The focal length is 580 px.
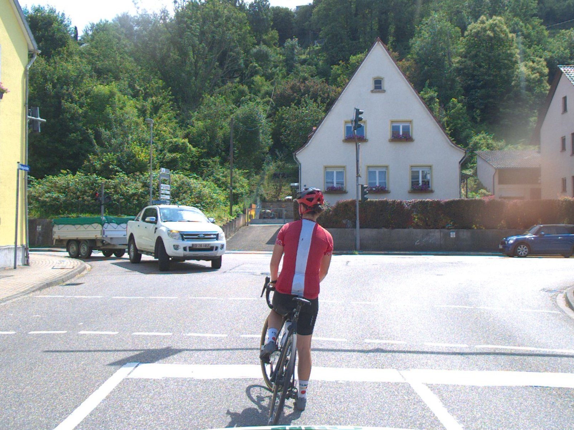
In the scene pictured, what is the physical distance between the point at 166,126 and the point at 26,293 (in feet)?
143

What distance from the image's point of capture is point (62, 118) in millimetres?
39969

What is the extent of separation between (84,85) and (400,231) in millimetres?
26277

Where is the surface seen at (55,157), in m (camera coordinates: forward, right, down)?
(41.24, -16.48, -3.90)

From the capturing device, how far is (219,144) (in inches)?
2163

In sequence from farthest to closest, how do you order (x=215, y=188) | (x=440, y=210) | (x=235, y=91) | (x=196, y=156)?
(x=235, y=91), (x=196, y=156), (x=215, y=188), (x=440, y=210)

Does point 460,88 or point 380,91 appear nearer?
point 380,91

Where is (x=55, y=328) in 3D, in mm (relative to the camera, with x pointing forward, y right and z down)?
(8091, -3240, 1505)

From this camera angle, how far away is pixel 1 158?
1559cm

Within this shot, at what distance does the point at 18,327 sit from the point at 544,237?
22.6m

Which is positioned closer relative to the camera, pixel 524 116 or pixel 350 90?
pixel 350 90

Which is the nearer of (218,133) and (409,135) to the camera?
(409,135)

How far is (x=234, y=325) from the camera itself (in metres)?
7.99

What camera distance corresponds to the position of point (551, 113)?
41433 millimetres

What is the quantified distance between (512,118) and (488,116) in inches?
144

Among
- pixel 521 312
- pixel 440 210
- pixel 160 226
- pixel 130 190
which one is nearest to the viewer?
pixel 521 312

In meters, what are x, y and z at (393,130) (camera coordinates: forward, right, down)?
(39.88, 7.32, -5.55)

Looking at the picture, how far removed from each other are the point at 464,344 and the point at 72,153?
37975 mm

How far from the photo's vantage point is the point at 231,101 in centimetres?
7591

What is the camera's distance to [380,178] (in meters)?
35.4

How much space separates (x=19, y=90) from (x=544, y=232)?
21.0 meters

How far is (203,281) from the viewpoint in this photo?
13524 millimetres

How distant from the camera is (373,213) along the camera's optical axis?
96.6 ft
